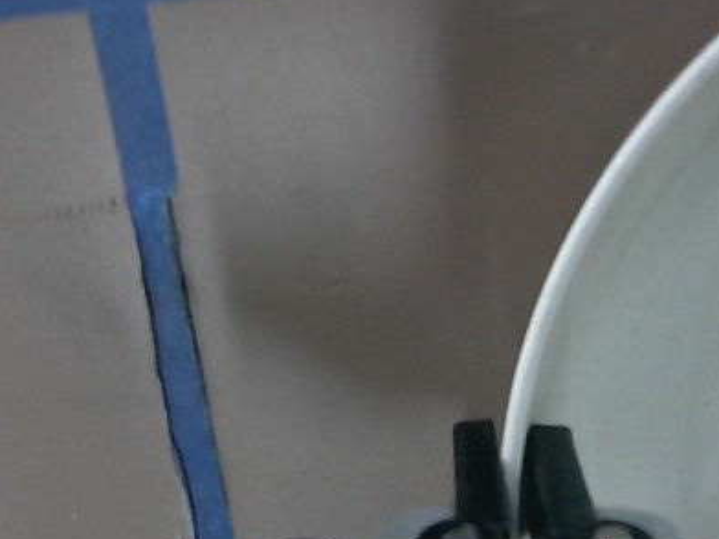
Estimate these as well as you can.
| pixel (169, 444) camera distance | 7.0 in |
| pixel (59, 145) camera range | 6.3 in |
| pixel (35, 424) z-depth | 7.0 in |
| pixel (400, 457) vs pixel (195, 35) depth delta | 1.0 in |
